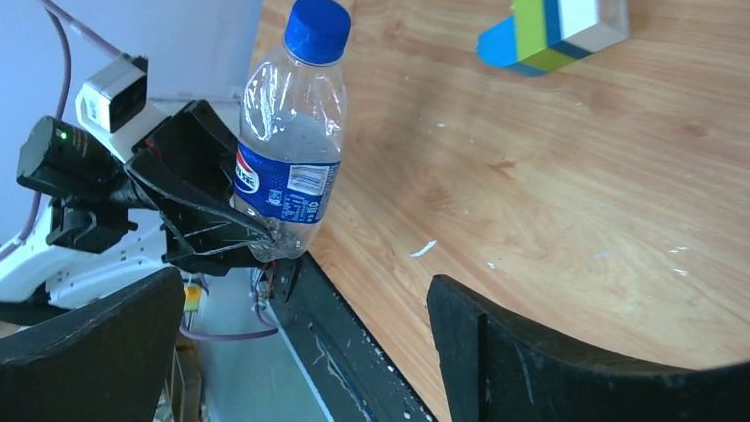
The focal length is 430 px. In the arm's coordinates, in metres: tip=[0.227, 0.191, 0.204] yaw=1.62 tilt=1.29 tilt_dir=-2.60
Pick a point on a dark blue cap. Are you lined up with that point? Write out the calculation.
Dark blue cap: at (318, 21)
Going straight down, the gripper lands at: (596, 279)
Offset right in the image ≈ -0.022 m
Offset up in the image ≈ 0.115 m
Image right, in the arm's axes = (cos(yaw), sin(yaw)) = (cos(1.62), sin(1.62)) = (-0.049, 0.999)
Image up, in the arm's axes = (-sin(yaw), cos(yaw)) = (-0.999, -0.049)
Move = offset right * image right + offset up * image up = -0.022 * (-0.049, 0.999) + 0.115 * (-0.999, -0.049) = (-0.114, -0.028) m
Goal = tip + move = (0.227, 0.191) + (-0.114, -0.028) = (0.113, 0.163) m
Distance to move = sqrt((-0.114)^2 + (-0.028)^2) = 0.117 m
Lined up (within 0.02 m)? 0.117 >= 0.02, so no
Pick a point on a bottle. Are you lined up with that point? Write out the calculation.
Bottle: at (295, 91)
Going straight down, the gripper lands at: (596, 279)
Offset right in the image ≈ -0.064 m
Offset up in the image ≈ 0.101 m
Image right, in the arm's axes = (cos(yaw), sin(yaw)) = (cos(1.62), sin(1.62)) = (-0.049, 0.999)
Image up, in the arm's axes = (-sin(yaw), cos(yaw)) = (-0.999, -0.049)
Move = offset right * image right + offset up * image up = -0.064 * (-0.049, 0.999) + 0.101 * (-0.999, -0.049) = (-0.098, -0.069) m
Goal = tip + move = (0.227, 0.191) + (-0.098, -0.069) = (0.129, 0.122) m
Distance to move = sqrt((-0.098)^2 + (-0.069)^2) = 0.120 m
Lined up (within 0.02 m)? 0.120 >= 0.02, so no
